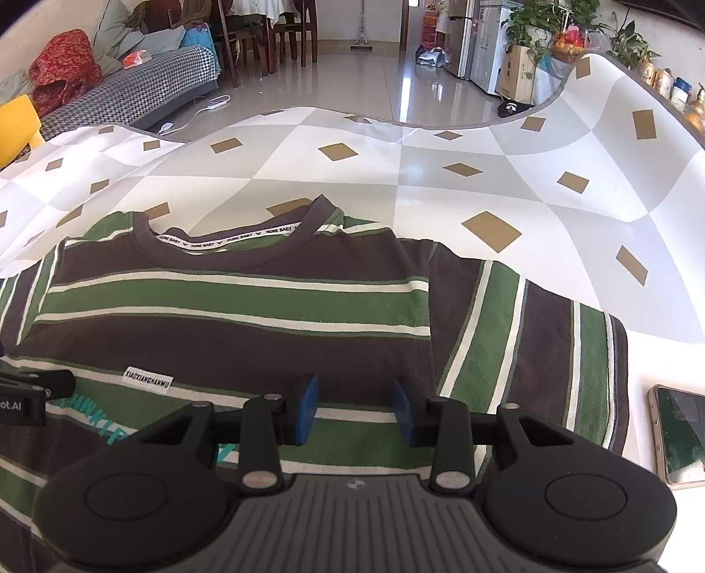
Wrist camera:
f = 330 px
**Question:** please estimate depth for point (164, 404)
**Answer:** 15.8cm

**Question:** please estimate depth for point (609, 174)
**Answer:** 34.5cm

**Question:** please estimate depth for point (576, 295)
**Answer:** 21.7cm

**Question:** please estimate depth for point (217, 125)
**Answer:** 124.4cm

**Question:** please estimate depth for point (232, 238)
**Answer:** 24.2cm

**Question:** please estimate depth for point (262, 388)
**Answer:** 16.9cm

